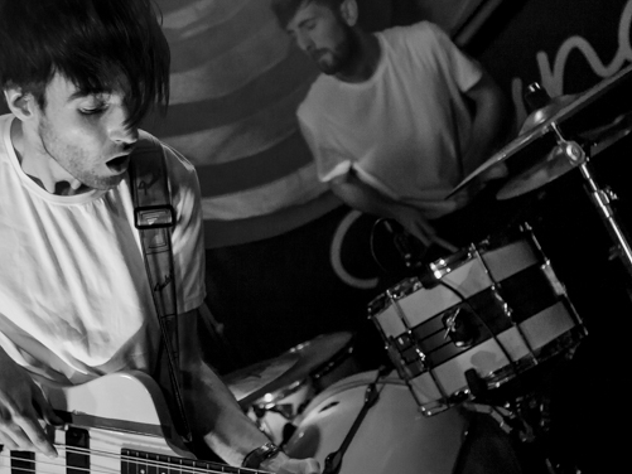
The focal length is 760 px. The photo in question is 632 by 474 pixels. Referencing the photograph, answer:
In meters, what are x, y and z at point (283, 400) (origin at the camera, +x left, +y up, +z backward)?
(0.09, -0.47, -2.19)

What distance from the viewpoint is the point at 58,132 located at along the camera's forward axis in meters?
1.75

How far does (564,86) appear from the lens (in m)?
2.54

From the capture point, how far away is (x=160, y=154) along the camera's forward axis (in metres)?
1.88

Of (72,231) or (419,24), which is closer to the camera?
(72,231)

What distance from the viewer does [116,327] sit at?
1.84 metres

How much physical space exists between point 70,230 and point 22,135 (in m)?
0.25

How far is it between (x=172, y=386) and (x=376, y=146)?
1146mm

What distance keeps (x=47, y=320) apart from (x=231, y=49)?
1.13 m

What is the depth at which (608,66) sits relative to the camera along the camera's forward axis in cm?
251

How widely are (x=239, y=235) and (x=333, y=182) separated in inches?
14.6

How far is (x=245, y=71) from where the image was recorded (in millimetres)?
2546

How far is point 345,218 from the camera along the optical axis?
264 cm

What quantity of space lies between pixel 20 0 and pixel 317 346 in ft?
3.85

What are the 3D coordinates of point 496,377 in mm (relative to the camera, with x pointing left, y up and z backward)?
(-506, -395, -2079)

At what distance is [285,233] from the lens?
2.61m

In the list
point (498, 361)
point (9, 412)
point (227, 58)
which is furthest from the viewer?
point (227, 58)

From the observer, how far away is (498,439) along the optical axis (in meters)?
2.14

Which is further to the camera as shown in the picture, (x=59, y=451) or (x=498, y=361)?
(x=498, y=361)

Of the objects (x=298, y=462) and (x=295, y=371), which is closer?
(x=298, y=462)

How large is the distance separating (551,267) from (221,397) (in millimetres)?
1006

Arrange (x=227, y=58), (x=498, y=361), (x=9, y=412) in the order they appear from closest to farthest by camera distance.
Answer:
1. (x=9, y=412)
2. (x=498, y=361)
3. (x=227, y=58)

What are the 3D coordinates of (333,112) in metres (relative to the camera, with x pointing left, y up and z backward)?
(-0.06, 0.42, -2.59)
